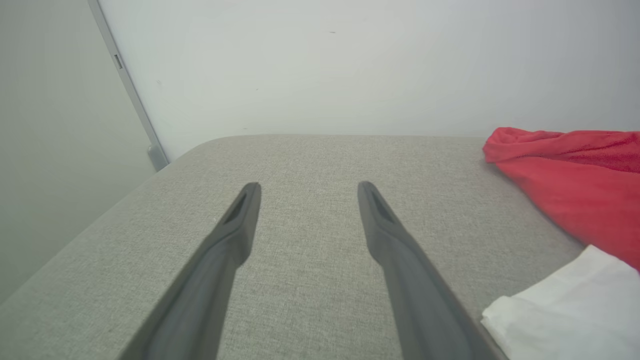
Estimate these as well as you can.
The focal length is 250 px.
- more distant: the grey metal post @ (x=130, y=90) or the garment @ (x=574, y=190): the grey metal post
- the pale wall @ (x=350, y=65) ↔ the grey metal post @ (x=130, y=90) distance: 25.5 inches
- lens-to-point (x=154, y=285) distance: 8.5 inches
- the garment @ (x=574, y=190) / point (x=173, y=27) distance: 31.9 inches
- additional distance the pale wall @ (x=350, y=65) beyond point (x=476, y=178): 10.7 inches
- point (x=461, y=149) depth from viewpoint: 14.2 inches
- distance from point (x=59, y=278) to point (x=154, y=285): 4.9 inches
